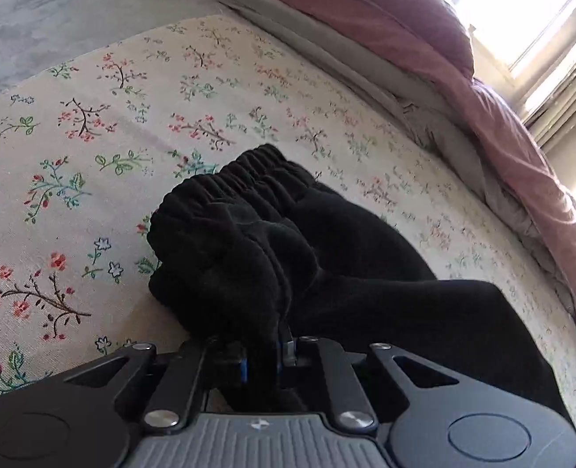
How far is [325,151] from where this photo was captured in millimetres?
372

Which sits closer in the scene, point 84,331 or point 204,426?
point 204,426

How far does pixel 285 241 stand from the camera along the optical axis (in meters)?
0.15

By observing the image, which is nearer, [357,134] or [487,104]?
[357,134]

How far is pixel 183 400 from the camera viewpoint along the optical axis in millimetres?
62

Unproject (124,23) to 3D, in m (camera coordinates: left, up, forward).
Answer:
(0.202, 0.276, 0.319)

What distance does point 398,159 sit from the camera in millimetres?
479

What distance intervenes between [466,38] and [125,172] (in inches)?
29.69

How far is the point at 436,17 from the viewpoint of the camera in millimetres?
535

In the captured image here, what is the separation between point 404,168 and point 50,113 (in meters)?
0.46

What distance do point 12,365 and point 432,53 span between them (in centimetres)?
75.7

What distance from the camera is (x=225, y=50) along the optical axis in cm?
40.0

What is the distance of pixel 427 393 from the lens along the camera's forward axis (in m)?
0.07

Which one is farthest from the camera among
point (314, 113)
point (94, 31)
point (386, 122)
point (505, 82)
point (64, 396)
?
point (505, 82)

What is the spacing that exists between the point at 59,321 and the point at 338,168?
0.32 metres

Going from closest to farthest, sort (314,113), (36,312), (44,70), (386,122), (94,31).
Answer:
1. (36,312)
2. (44,70)
3. (94,31)
4. (314,113)
5. (386,122)

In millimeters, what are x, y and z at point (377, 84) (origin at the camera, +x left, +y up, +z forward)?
(-181, 297, 588)

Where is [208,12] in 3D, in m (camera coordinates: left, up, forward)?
(0.129, 0.391, 0.467)

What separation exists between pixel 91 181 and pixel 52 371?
0.12 meters

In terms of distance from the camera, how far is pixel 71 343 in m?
0.13

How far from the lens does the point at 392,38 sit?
0.55 meters

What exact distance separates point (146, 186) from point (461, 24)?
77.3cm
